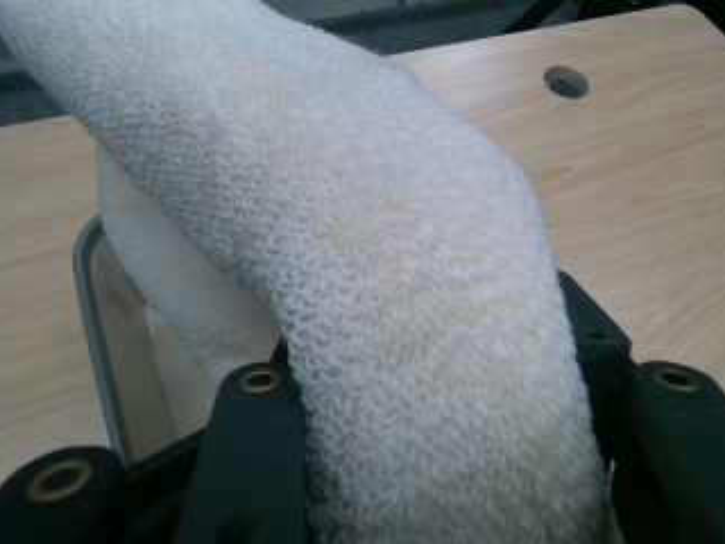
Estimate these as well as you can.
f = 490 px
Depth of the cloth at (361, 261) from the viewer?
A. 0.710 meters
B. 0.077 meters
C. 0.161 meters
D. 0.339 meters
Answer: B.
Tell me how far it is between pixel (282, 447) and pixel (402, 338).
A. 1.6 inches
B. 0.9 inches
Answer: B.
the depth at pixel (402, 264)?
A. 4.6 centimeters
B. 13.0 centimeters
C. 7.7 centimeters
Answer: C.
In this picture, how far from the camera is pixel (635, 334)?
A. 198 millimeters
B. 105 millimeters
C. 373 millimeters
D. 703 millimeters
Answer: C.
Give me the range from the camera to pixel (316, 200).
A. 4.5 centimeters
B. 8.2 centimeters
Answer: B.
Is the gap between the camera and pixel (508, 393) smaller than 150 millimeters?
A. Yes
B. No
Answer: A.
